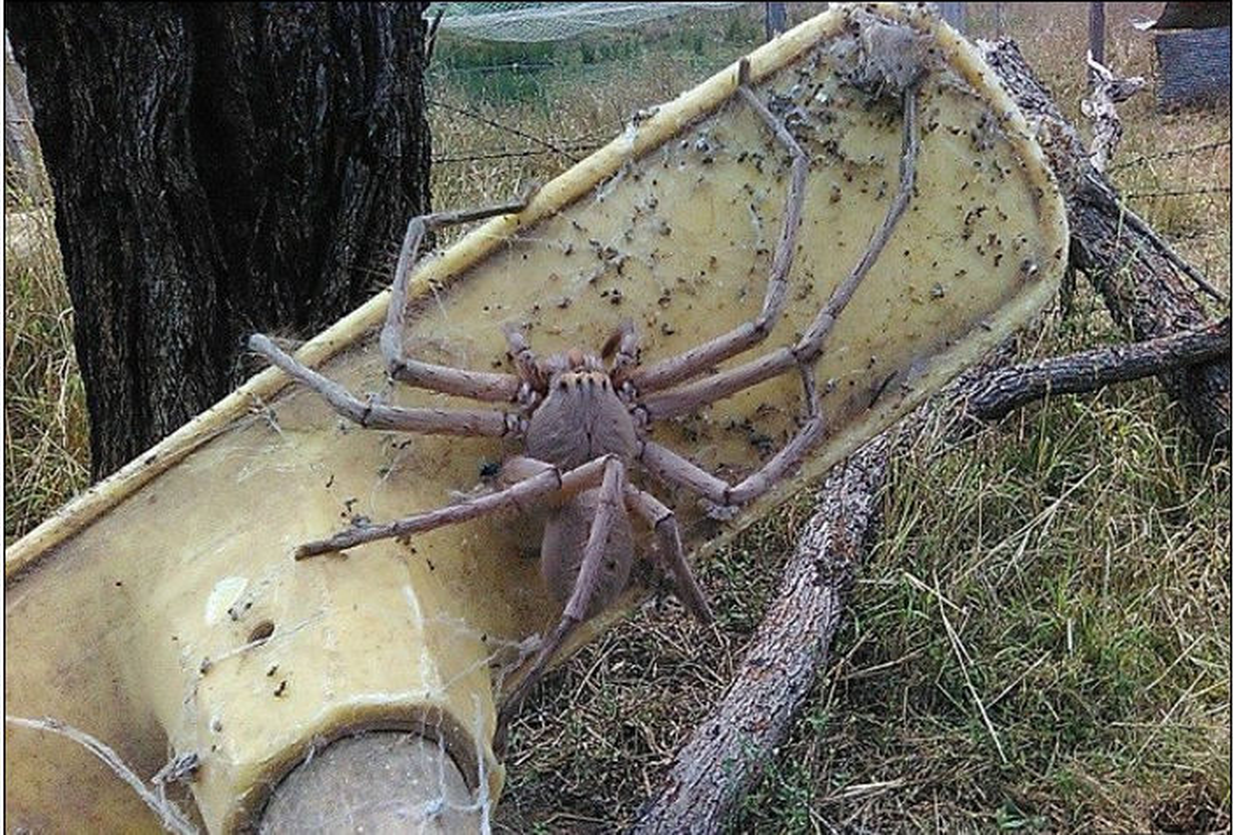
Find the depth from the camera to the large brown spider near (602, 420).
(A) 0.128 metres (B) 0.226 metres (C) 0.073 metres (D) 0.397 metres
(D)
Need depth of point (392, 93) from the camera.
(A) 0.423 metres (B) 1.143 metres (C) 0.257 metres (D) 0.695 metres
(A)
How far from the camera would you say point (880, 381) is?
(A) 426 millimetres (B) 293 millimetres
(A)
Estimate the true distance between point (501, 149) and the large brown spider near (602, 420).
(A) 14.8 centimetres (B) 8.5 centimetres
(A)
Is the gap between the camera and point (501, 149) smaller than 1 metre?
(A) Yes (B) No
(A)
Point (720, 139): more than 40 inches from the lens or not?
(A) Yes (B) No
(B)
